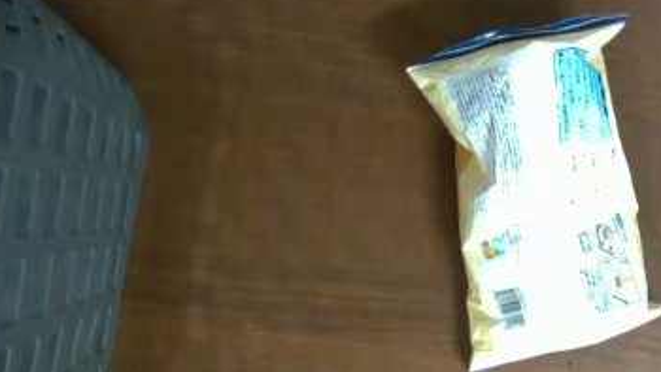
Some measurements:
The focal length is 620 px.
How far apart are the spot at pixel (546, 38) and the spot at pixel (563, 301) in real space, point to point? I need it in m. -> I'd say 0.162 metres.
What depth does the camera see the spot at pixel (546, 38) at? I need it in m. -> Its depth is about 0.363 metres.
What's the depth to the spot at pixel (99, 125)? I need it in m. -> Approximately 0.344 metres.
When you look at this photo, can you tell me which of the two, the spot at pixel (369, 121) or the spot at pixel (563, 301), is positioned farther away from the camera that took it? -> I think the spot at pixel (369, 121).
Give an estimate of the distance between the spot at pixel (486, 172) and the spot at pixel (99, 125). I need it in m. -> Approximately 0.215 metres.
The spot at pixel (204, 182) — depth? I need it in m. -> Looks like 0.433 metres.
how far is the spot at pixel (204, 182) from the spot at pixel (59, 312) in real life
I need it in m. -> Estimated: 0.136 metres.
